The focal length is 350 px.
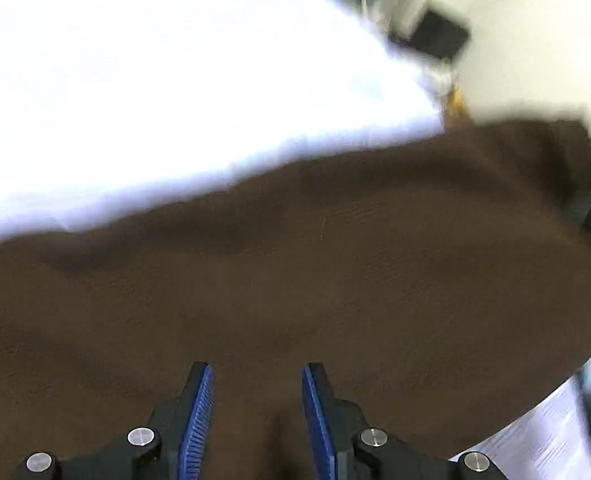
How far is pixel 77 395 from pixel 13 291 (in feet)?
0.238

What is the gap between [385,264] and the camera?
206 mm

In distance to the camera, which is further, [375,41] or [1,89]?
[375,41]

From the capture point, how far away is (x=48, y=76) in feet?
0.798

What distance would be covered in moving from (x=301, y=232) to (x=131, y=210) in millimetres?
107

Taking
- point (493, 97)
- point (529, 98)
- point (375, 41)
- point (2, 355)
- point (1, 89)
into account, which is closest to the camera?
point (2, 355)

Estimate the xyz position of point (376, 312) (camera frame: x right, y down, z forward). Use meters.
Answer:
(0.045, 0.039, 0.186)

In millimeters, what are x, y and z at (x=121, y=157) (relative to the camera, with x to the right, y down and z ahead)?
(-124, -64, 226)

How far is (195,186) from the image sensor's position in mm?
236

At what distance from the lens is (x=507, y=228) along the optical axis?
22.8cm

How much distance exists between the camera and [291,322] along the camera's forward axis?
0.175 m

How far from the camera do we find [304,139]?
1.035 feet

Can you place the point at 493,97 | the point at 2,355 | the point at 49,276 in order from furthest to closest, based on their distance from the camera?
1. the point at 493,97
2. the point at 49,276
3. the point at 2,355

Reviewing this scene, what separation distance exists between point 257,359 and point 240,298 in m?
0.034

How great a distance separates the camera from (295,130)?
31.9cm

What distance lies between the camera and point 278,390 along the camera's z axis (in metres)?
0.152

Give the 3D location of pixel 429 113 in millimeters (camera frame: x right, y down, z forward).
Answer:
(217, -207, 503)

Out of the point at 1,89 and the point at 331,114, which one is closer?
the point at 1,89

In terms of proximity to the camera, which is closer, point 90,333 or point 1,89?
point 90,333

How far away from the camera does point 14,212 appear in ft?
0.563

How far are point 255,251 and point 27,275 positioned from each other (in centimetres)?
13.5

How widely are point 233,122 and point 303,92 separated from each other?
0.123 metres

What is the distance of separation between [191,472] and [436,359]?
148mm
